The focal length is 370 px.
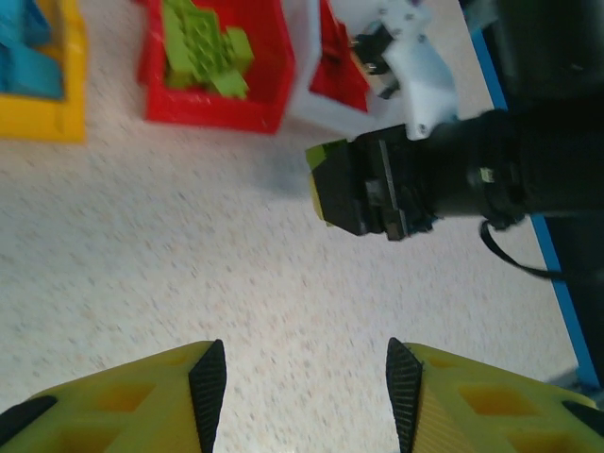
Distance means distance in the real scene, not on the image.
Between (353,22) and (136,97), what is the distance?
0.290 m

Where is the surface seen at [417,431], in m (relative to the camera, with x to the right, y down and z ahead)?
(0.023, 0.041, 0.073)

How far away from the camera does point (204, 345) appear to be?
0.083 metres

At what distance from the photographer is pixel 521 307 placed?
525mm

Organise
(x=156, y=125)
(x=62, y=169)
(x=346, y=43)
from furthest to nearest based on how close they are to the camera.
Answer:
(x=346, y=43) → (x=156, y=125) → (x=62, y=169)

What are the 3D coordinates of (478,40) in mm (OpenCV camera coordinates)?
(367, -387, 758)

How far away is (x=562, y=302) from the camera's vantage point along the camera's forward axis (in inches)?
23.57

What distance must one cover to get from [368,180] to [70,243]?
21.5 cm

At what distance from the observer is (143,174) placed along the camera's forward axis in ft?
0.999

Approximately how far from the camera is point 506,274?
1.742ft

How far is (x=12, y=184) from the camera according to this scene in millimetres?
255

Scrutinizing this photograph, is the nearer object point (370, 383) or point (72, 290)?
point (72, 290)

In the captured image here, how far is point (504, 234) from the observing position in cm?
56.0

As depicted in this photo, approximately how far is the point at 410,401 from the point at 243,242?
267 millimetres

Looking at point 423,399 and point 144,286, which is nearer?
point 423,399

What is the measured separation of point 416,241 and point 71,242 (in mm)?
361

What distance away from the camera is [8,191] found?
0.828ft
